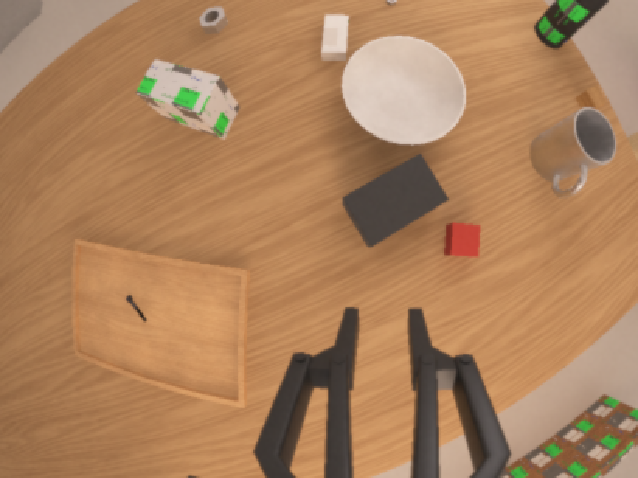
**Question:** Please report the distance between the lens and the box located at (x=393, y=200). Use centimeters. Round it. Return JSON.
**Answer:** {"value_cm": 33}

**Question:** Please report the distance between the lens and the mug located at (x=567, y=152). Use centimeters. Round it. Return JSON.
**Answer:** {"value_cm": 30}

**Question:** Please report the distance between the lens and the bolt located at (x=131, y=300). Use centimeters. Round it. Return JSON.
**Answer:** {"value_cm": 40}

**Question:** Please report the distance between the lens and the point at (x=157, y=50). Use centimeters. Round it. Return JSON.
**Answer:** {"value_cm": 43}

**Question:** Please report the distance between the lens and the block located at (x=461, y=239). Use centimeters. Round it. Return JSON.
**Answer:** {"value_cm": 35}

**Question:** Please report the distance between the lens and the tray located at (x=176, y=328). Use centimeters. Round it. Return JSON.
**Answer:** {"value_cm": 40}

